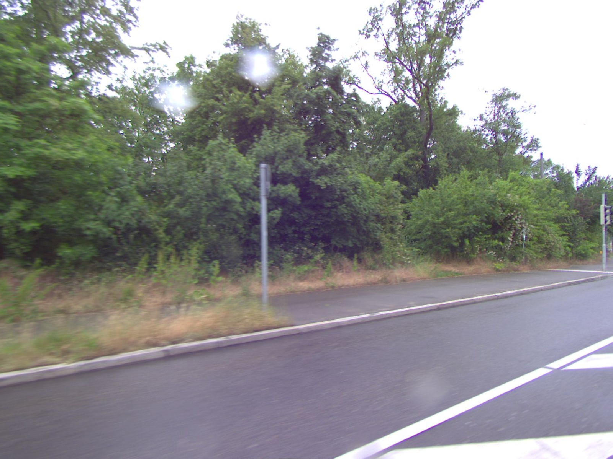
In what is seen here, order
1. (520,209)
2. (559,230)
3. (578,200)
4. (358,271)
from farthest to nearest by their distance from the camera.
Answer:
(578,200)
(559,230)
(520,209)
(358,271)

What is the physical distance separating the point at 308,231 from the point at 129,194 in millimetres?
7050

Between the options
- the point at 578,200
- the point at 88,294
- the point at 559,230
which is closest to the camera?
the point at 88,294

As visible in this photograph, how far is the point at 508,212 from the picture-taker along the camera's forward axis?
18921 millimetres

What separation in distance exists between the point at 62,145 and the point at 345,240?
1017cm

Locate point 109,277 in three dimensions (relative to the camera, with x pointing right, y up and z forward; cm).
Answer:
(-510, -118, 952)

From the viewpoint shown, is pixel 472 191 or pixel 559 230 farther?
pixel 559 230

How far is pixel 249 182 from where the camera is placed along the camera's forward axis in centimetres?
1275

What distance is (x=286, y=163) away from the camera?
12967 millimetres

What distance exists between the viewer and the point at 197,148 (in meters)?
16.1

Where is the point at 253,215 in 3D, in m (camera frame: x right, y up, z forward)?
(-1.90, 0.47, 13.35)

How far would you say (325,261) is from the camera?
1267 cm

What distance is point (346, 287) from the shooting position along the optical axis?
12829 millimetres

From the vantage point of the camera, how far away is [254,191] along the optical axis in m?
12.5

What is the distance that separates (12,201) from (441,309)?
10314 millimetres

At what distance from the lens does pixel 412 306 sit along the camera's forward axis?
27.7 ft

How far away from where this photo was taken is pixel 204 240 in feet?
38.4

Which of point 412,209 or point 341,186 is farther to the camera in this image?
point 412,209

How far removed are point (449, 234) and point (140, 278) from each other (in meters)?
13.5

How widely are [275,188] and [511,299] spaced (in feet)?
24.9

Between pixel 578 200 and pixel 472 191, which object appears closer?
pixel 472 191

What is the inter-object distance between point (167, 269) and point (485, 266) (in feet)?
48.8

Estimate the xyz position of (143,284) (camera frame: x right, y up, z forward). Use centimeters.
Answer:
(-430, -139, 973)
